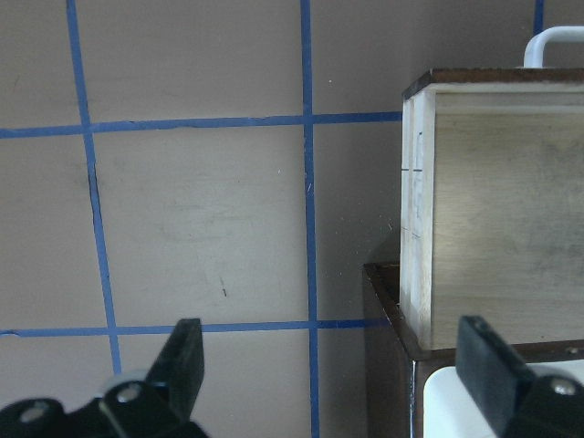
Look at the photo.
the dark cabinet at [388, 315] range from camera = 36 cm
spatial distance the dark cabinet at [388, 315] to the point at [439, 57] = 27 cm
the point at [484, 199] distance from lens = 35 cm
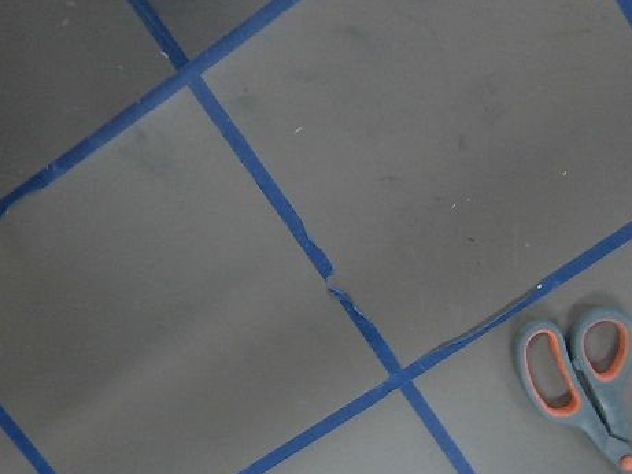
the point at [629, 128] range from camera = 39 cm
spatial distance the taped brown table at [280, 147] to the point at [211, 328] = 12 cm
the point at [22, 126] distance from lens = 40 cm
